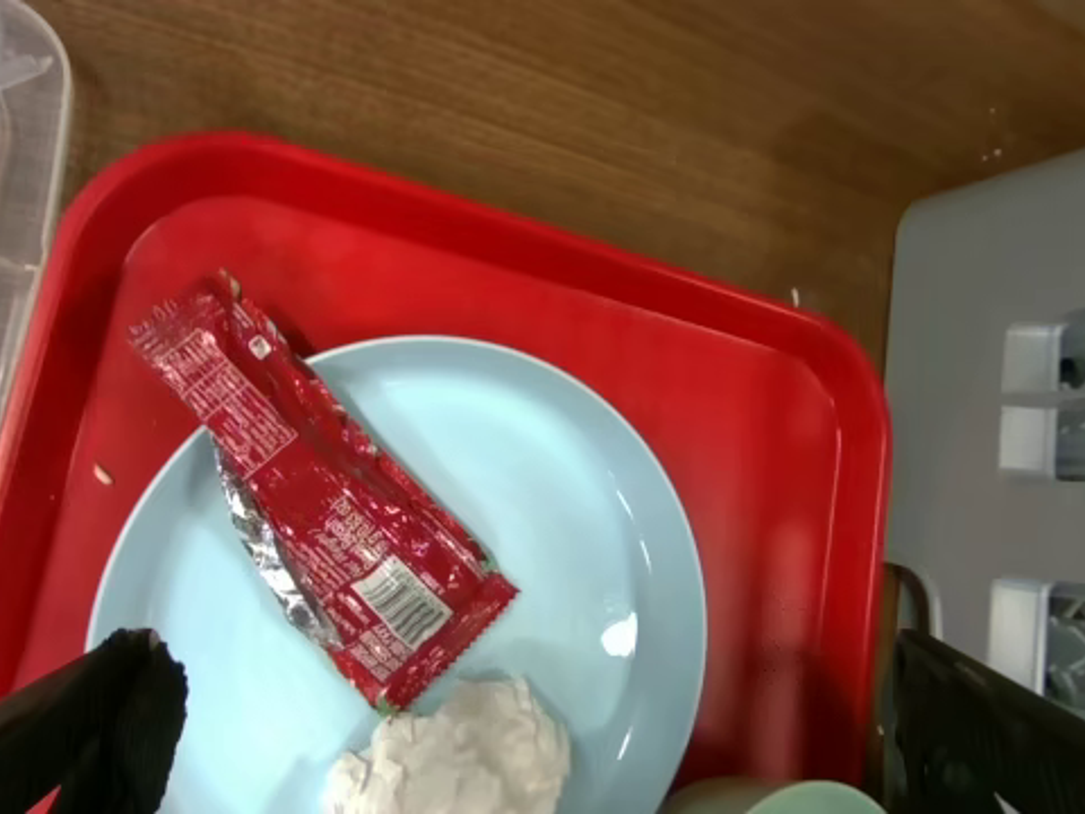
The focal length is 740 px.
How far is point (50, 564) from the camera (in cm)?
20.0
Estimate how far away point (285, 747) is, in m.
0.22
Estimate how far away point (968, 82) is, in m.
0.37
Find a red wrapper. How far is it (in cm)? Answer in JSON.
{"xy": [408, 589], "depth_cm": 21.5}
